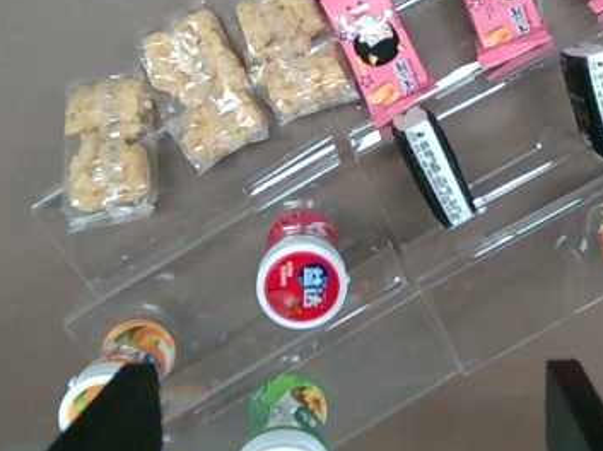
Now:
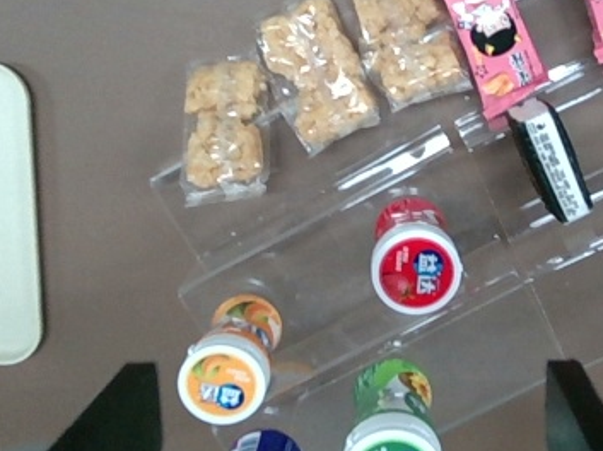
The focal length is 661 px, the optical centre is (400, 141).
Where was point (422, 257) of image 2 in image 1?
[307, 270]
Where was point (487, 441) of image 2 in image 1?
[398, 447]
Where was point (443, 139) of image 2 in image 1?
[332, 150]
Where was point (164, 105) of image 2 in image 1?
[43, 128]
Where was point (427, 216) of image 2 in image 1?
[316, 228]
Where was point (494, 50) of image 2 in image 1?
[378, 60]
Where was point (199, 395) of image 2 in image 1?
hidden
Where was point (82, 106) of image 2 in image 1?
out of view
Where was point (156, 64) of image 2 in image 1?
[33, 85]
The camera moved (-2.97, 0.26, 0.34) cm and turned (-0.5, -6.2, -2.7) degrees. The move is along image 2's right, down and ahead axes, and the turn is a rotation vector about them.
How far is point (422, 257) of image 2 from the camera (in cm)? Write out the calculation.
Match in image 1: (307, 270)
Lens distortion: small
With the camera's turn undone = (307, 270) rotated by (0.5, 6.2, 2.7) degrees = (373, 260)
Parallax in x = 373 - 422 = -49 px
Pixels from centre = 373 - 400 = -27 px
Depth = (focal length × move right - pixels from centre × move ahead) / parallax = (661 × (-2.97) - (-27) × 0.34) / (-49) = (-1963.17 - (-9.18)) / (-49) = -1953.99 / (-49) = 39.9 cm
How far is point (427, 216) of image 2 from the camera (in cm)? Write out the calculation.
Match in image 1: (316, 228)
Lens distortion: small
With the camera's turn undone = (316, 228) rotated by (0.5, 6.2, 2.7) degrees = (384, 219)
Parallax in x = 384 - 427 = -43 px
Pixels from centre = 384 - 400 = -16 px
Depth = (focal length × move right - pixels from centre × move ahead) / parallax = (661 × (-2.97) - (-16) × 0.34) / (-43) = (-1963.17 - (-5.44)) / (-43) = -1957.73 / (-43) = 45.5 cm
